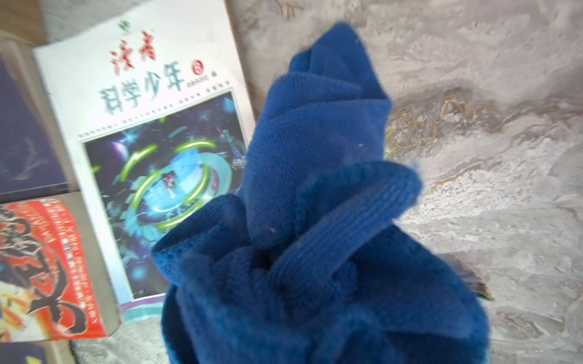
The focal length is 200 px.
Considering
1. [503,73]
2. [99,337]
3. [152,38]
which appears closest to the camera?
[503,73]

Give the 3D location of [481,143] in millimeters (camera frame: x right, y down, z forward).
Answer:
(161, -28, 172)

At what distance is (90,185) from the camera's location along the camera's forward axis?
0.706 feet

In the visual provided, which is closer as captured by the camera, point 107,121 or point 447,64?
point 447,64

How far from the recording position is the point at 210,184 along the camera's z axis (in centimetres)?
19.6

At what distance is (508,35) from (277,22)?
0.19 metres

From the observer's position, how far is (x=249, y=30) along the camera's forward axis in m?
0.18

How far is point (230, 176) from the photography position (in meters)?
0.19

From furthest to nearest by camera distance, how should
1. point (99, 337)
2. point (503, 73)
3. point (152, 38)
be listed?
point (99, 337) > point (152, 38) > point (503, 73)

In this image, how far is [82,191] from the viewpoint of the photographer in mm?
218

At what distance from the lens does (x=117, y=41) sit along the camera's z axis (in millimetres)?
193

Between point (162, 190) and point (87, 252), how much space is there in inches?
4.13

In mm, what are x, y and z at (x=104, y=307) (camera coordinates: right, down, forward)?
(-203, 130, 222)

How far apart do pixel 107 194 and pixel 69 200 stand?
1.49 inches

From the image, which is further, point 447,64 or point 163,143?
point 163,143

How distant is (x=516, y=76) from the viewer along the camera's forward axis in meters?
0.16

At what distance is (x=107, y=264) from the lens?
218 mm

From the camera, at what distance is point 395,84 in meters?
0.17

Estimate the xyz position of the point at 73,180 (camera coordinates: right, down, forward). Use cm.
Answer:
(-23.2, 0.1, 21.7)

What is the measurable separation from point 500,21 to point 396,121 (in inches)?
4.10

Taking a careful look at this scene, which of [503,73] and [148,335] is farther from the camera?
[148,335]

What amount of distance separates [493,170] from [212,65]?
0.843 ft

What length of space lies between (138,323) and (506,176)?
39.2 centimetres
